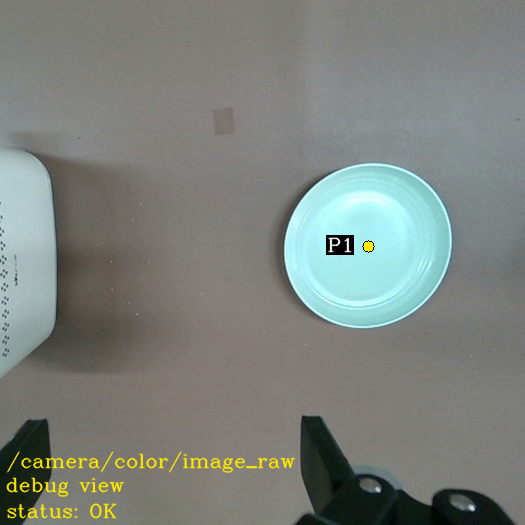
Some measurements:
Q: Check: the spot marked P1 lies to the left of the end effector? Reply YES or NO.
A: NO.
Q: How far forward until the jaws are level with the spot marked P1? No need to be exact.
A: Looks like 364 millimetres.
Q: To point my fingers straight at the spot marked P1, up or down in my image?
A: It has to go up to point at the spot marked P1.
